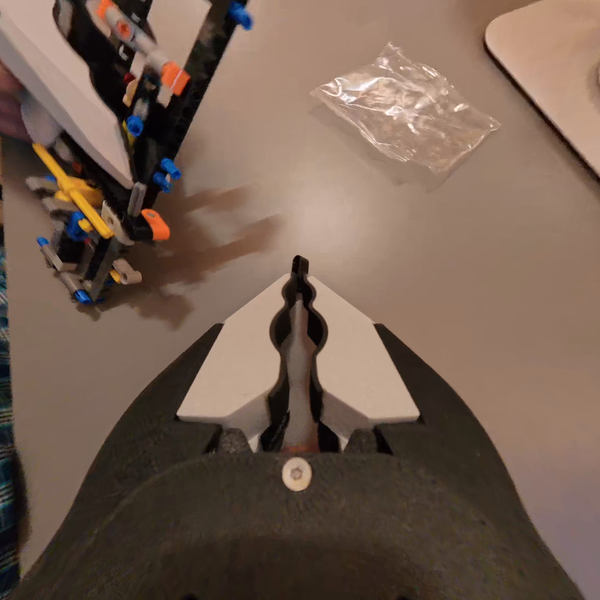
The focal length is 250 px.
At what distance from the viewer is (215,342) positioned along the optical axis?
8.5cm

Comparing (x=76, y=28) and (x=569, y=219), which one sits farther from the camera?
(x=569, y=219)

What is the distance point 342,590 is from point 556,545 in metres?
0.167

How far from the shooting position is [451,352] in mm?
149

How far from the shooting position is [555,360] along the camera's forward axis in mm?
145

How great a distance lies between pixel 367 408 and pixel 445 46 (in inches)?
11.59

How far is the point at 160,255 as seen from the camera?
171mm

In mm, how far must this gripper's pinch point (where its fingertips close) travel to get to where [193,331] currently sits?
76

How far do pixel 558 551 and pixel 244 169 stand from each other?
0.928 feet

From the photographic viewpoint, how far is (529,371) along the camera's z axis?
0.144 metres

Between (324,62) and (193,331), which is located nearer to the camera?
(193,331)

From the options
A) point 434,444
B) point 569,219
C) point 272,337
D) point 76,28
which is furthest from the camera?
point 569,219

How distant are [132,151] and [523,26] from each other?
1.034ft

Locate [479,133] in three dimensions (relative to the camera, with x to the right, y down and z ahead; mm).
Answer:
(132, -122, 185)

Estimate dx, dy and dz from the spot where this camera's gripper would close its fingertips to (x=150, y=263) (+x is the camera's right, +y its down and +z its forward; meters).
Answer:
(-0.101, -0.010, 0.017)

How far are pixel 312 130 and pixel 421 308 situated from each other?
0.506 feet

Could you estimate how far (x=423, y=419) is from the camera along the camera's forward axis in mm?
64

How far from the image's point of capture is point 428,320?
15.4cm

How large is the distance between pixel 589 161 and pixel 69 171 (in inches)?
13.89

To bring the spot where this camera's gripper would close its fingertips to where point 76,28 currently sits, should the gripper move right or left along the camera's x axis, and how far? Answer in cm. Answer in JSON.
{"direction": "left", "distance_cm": 10.9}

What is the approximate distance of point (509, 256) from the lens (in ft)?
0.531

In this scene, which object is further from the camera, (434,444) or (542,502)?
(542,502)

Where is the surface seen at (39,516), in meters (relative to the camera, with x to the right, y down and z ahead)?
(-0.140, 0.116, 0.136)

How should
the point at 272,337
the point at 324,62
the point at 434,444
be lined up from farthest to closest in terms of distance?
the point at 324,62 → the point at 272,337 → the point at 434,444

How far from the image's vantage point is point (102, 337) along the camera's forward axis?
0.159m

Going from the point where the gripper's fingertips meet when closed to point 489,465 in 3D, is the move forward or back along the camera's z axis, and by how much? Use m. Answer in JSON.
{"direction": "back", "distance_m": 0.098}

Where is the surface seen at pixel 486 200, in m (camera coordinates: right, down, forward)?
(0.128, -0.068, 0.172)
